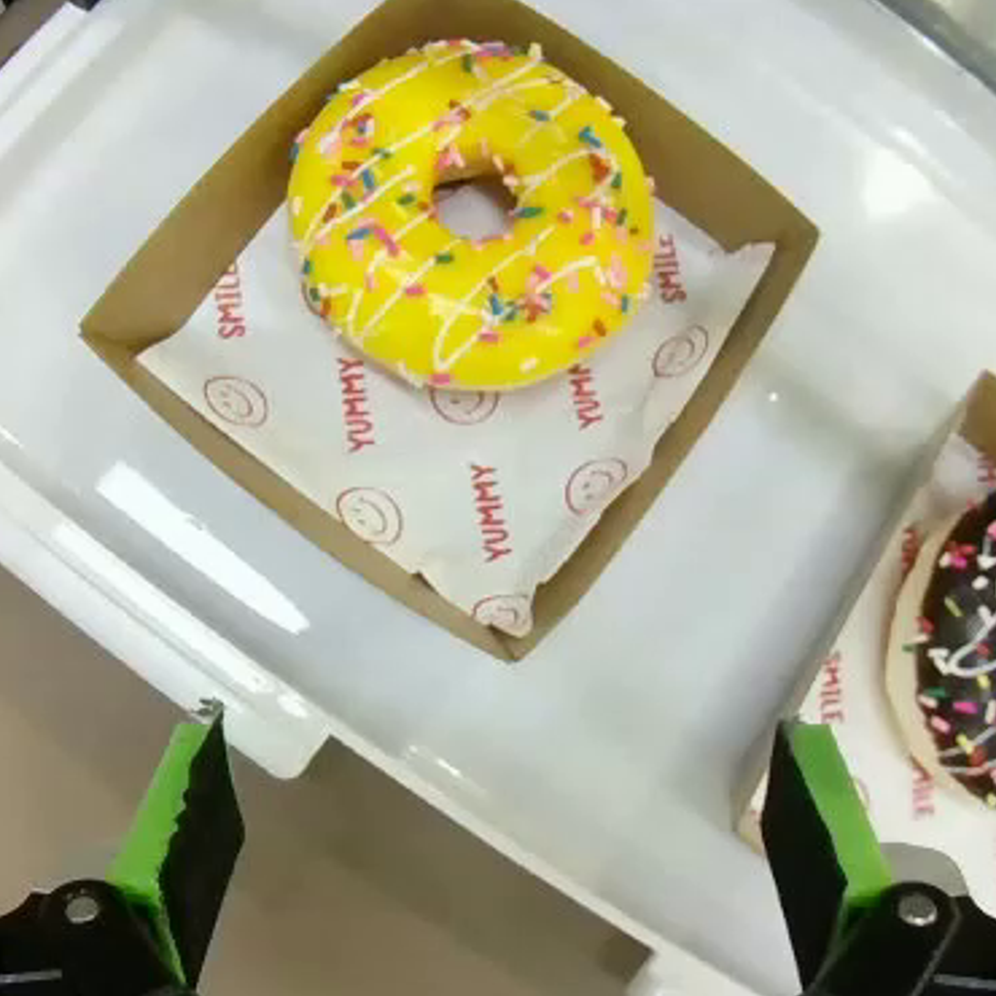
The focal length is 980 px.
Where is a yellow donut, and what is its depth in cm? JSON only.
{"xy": [499, 310], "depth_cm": 22.5}
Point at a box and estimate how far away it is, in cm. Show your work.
Location: (440, 1)
Opposite edges: (247, 129), (673, 467)
Size in pixels = √((673 − 247)² + (467 − 129)²) = 544 px
True size ≈ 13.4 cm
Distance = focal length × true size / size in pixels = 980 × 13.4 / 544 = 24.1 cm
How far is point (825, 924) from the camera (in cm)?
10.3
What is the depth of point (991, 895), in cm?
24.4
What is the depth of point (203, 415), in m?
0.236
